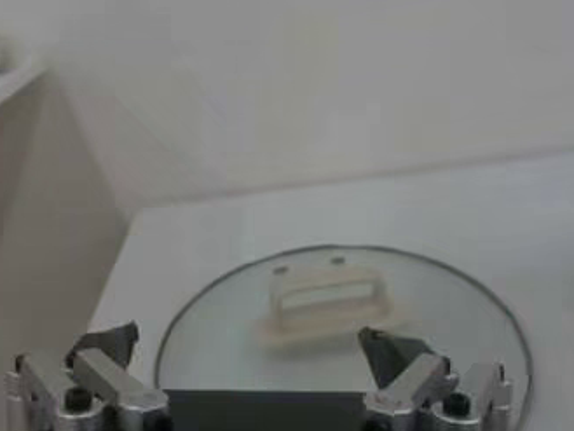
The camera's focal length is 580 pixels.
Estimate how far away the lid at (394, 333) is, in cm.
47.1
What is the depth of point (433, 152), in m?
0.69
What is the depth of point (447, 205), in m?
0.61
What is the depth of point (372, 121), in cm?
67.4
